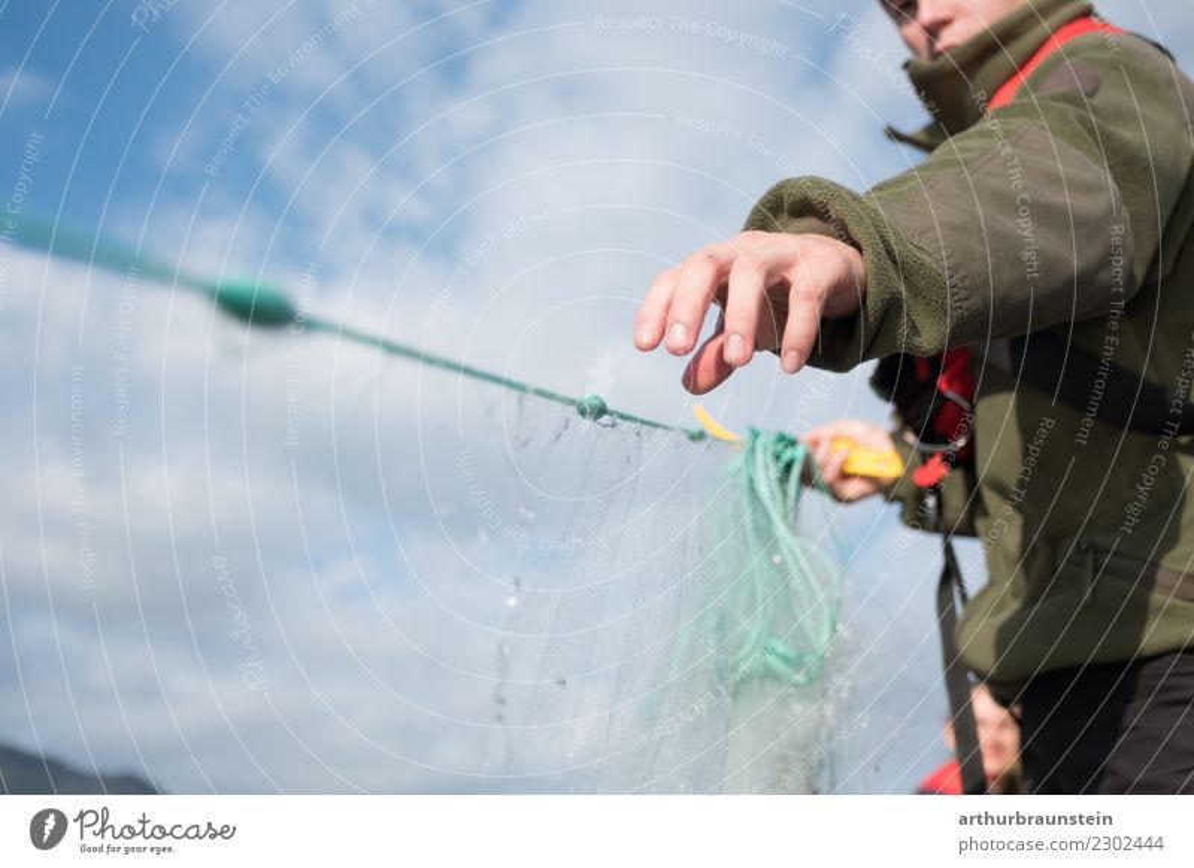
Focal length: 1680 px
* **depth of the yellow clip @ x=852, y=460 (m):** 1.7
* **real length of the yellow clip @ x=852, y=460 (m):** 0.2
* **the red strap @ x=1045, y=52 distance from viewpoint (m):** 1.3
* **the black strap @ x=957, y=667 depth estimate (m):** 1.4
